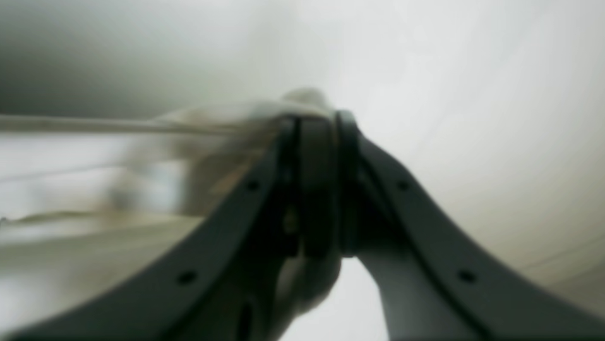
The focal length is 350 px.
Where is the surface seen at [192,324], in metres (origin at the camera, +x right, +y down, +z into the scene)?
(-0.016, 0.023, 0.053)

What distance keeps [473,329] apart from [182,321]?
0.041 m

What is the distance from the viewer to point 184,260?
0.213ft

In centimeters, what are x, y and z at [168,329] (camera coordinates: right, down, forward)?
(-1.8, 2.2, 5.0)

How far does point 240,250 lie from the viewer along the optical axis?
6.9 cm

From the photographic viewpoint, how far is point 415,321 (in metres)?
0.069

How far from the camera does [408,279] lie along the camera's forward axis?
0.069 m

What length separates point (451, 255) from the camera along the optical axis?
0.062 m

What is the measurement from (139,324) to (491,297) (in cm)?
5.2

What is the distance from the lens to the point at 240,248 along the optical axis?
6.9cm

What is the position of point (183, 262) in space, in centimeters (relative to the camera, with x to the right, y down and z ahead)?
(-2.1, 1.6, 6.5)

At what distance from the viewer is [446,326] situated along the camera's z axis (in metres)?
0.055

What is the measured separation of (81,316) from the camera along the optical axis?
53 mm

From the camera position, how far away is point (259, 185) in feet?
0.287
